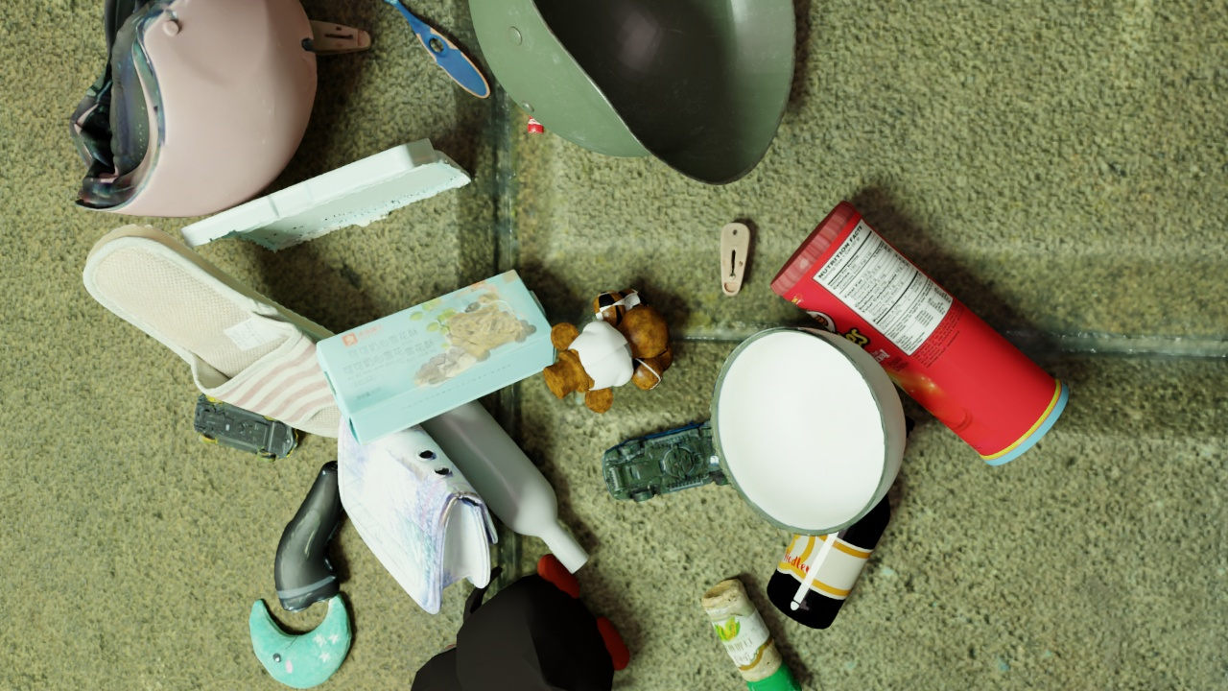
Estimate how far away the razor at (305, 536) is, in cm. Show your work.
Edge pixels: (324, 464), (315, 602)
Actual size parallel to the image plane: about 12.6 cm
Size in pixels = sqrt((324 - 315)^2 + (602 - 464)^2) = 138 px
Focal length: about 880 px
Distance = focal length * actual size / size in pixels = 880 * 12.6 / 138 = 80.3 cm
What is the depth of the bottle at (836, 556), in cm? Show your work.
Edge pixels: (885, 495), (811, 628)
Actual size parallel to the image plane: about 12.1 cm
Size in pixels = sqrt((885 - 811)^2 + (628 - 495)^2) = 152 px
Distance = focal length * actual size / size in pixels = 880 * 12.1 / 152 = 70.1 cm
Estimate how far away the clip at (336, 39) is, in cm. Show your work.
Edge pixels: (312, 39), (371, 39)
Actual size parallel to the image plane: about 5.0 cm
Size in pixels = 371 - 312 = 59 px
Distance = focal length * actual size / size in pixels = 880 * 5.0 / 59 = 74.6 cm
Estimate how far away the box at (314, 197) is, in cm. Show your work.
Edge pixels: (191, 247), (442, 153)
Actual size parallel to the image plane: about 21.5 cm
Size in pixels = sqrt((442 - 191)^2 + (247 - 153)^2) = 268 px
Distance = focal length * actual size / size in pixels = 880 * 21.5 / 268 = 70.6 cm
